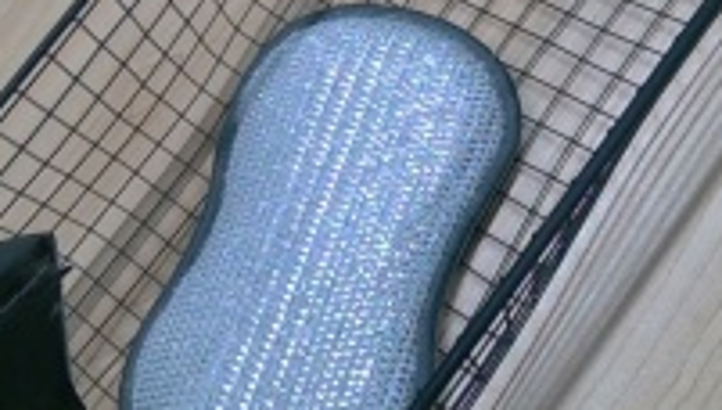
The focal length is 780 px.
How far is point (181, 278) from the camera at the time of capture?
0.251 metres

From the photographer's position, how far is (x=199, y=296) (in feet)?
0.802

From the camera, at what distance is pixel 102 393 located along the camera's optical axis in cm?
26.3

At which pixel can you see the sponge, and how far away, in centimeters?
(332, 264), 23.7 centimeters

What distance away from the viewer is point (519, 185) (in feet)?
0.823

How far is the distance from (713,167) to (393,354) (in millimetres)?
112

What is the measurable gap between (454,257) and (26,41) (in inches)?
8.22

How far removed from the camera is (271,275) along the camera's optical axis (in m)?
0.240

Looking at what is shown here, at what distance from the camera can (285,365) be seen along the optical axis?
22.9cm

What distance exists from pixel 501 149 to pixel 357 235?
52 millimetres

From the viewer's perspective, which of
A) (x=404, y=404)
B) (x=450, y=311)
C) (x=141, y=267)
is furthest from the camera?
(x=141, y=267)

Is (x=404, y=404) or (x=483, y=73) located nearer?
(x=404, y=404)

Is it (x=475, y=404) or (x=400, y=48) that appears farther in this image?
(x=400, y=48)

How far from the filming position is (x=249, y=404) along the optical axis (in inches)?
8.92

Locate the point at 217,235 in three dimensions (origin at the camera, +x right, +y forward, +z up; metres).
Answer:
(-0.047, 0.251, -0.010)

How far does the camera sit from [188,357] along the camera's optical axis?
0.778 ft

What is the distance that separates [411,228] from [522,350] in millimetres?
49

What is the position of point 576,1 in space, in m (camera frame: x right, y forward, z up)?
(0.072, 0.266, 0.068)
